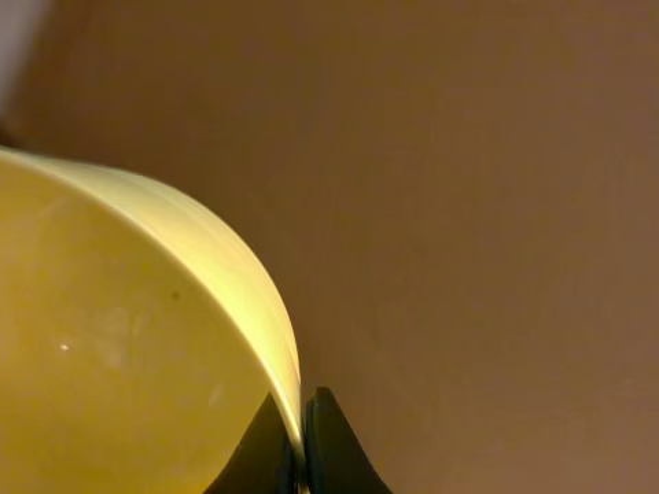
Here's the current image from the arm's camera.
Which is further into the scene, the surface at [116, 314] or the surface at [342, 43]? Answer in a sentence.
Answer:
Depth comparison of the surface at [116, 314] and the surface at [342, 43]: the farther is the surface at [342, 43].
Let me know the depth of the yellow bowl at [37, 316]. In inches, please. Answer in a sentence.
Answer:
The depth of the yellow bowl at [37, 316] is 5.3 inches.
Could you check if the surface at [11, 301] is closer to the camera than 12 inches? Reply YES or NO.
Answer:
YES
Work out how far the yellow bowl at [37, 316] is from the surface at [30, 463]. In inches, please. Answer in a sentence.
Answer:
The yellow bowl at [37, 316] and the surface at [30, 463] sit about 1.7 inches from each other.
